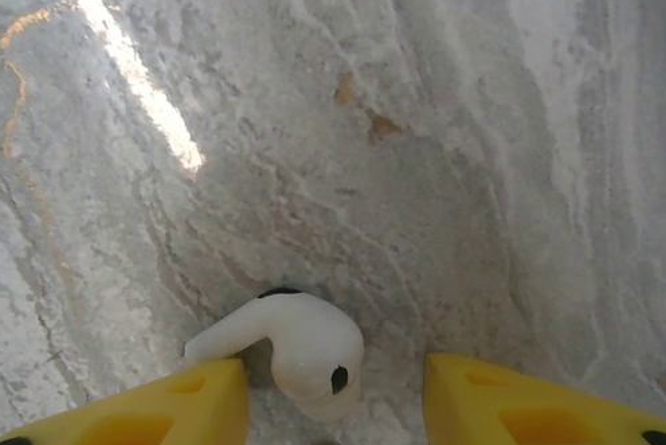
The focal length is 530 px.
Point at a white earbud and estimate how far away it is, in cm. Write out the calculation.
Position in the image: (318, 344)
Opposite edges: (223, 318), (359, 376)
Apparent span = sqrt((359 - 223)^2 + (376 - 318)^2) = 148 px
Physical span: about 2.5 cm
Depth = focal length * physical span / apparent span = 530 * 2.5 / 148 = 9.0 cm
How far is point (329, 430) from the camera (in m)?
0.100
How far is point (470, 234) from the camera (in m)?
0.083
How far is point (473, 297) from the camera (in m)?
0.087
